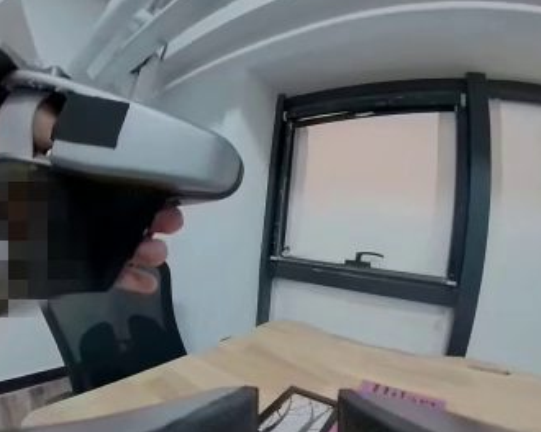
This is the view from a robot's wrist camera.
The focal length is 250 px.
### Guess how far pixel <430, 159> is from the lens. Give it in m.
0.94

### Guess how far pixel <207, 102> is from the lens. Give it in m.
1.27

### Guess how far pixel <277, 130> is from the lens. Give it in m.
1.29

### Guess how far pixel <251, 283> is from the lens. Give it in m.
1.20

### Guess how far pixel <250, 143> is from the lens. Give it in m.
1.17

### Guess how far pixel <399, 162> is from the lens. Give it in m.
1.02

